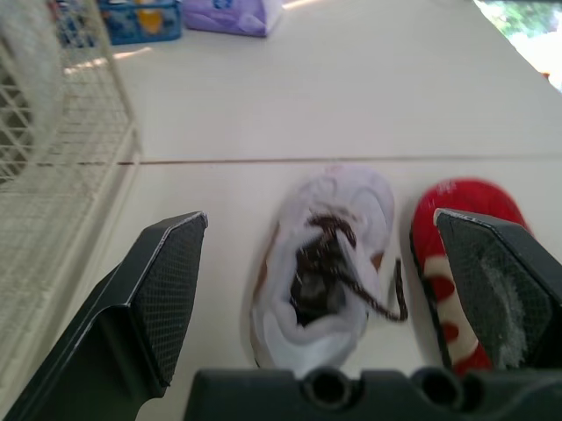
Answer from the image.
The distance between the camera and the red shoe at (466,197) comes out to 259 millimeters.
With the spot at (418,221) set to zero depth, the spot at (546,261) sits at -173 millimeters.
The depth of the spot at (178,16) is 434 millimeters.
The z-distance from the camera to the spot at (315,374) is 54 millimeters.
